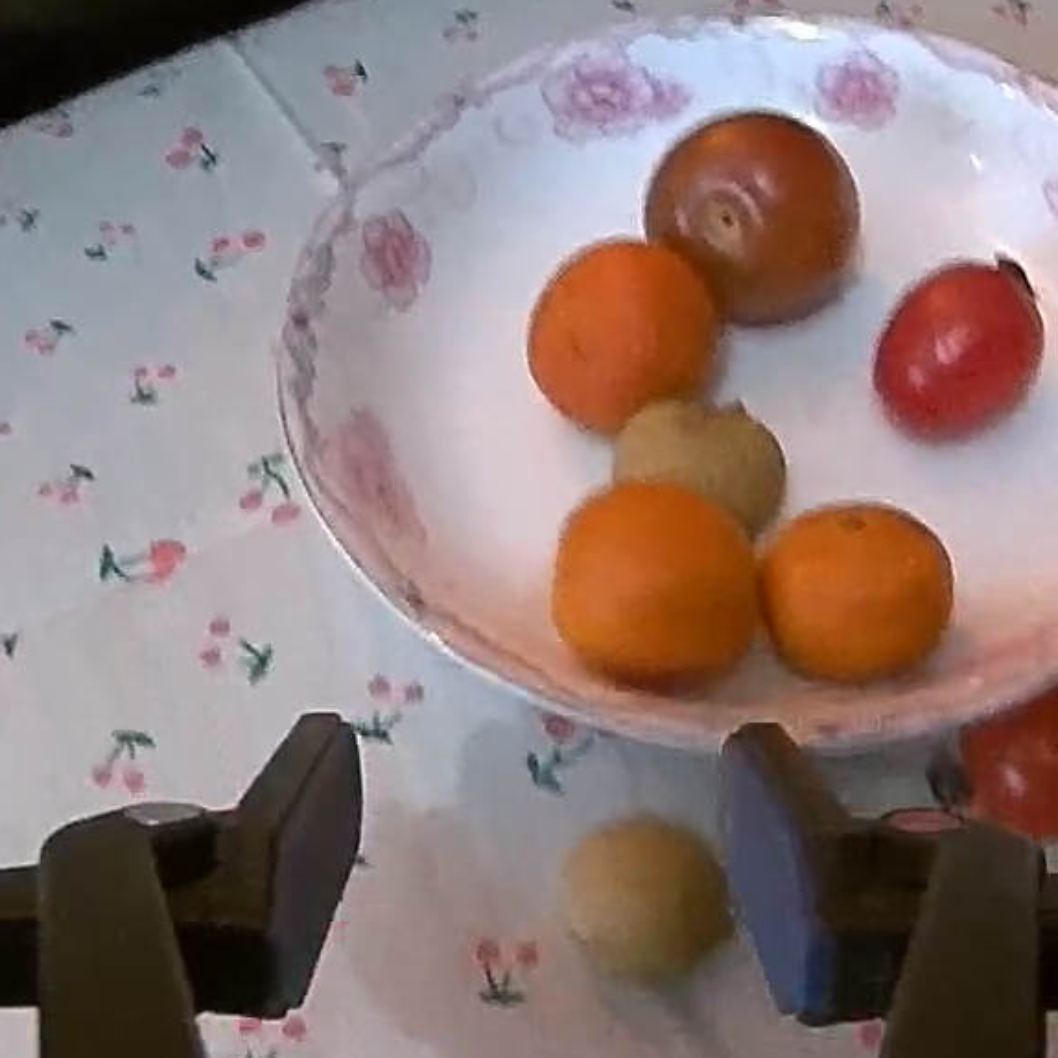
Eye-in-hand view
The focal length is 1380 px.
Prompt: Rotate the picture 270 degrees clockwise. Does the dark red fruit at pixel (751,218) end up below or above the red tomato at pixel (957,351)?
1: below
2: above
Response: 1

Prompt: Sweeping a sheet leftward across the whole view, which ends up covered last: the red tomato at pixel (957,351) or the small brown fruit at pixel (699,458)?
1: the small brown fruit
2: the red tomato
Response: 1

